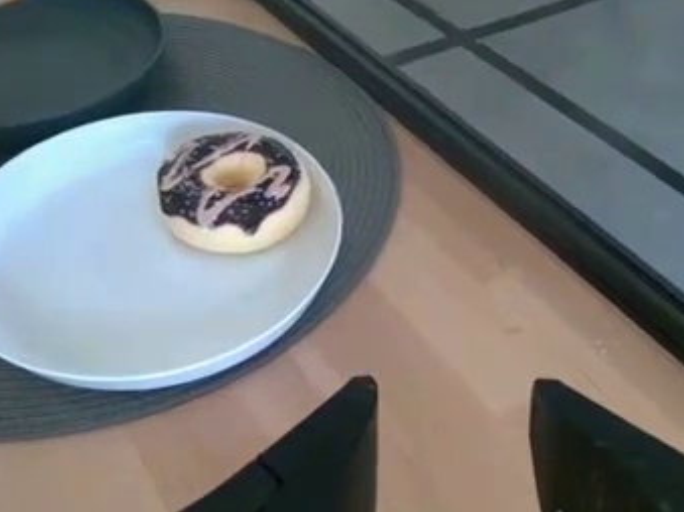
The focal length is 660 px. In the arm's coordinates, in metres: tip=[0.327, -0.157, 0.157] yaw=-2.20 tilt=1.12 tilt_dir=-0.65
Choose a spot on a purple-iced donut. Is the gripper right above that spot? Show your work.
Purple-iced donut: at (233, 188)
Going straight down, the gripper lands: below the image
Offset right in the image ~ -0.097 m
Offset up in the image ~ 0.223 m
Image right, in the arm's axes = (cos(yaw), sin(yaw)) = (cos(-2.20), sin(-2.20)) = (-0.589, -0.808)
Image up, in the arm's axes = (-sin(yaw), cos(yaw)) = (0.808, -0.589)
Move = offset right * image right + offset up * image up = -0.097 * (-0.589, -0.808) + 0.223 * (0.808, -0.589) = (0.237, -0.053) m
Target = tip + move = (0.327, -0.157) + (0.237, -0.053) = (0.564, -0.210) m
Distance to move = sqrt(0.237**2 + (-0.053)**2) = 0.243 m
Lined up (within 0.02 m)? 0.243 >= 0.02, so no
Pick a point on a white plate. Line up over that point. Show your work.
White plate: at (75, 295)
Going straight down, the gripper lands: below the image
Offset right in the image ~ -0.168 m
Offset up in the image ~ 0.166 m
Image right, in the arm's axes = (cos(yaw), sin(yaw)) = (cos(-2.20), sin(-2.20)) = (-0.589, -0.808)
Image up, in the arm's axes = (-sin(yaw), cos(yaw)) = (0.808, -0.589)
Move = offset right * image right + offset up * image up = -0.168 * (-0.589, -0.808) + 0.166 * (0.808, -0.589) = (0.233, 0.038) m
Target = tip + move = (0.327, -0.157) + (0.233, 0.038) = (0.560, -0.119) m
Distance to move = sqrt(0.233**2 + 0.038**2) = 0.236 m
Lined up before moving (within 0.02 m)? 0.236 >= 0.02, so no
